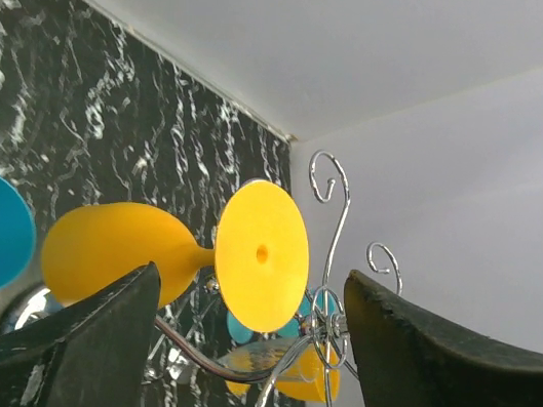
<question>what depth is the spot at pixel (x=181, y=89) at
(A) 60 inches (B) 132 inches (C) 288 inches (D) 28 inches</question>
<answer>D</answer>
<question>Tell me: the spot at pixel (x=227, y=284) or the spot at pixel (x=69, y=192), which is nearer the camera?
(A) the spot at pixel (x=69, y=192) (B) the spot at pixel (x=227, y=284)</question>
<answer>B</answer>
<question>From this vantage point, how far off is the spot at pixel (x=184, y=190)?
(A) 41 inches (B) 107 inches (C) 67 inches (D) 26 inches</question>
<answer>D</answer>
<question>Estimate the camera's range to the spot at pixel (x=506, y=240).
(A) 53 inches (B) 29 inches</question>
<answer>B</answer>
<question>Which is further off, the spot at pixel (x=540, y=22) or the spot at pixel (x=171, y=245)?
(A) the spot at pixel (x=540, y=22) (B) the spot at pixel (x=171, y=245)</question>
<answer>A</answer>
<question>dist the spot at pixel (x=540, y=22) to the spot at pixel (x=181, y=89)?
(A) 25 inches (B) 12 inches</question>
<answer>A</answer>
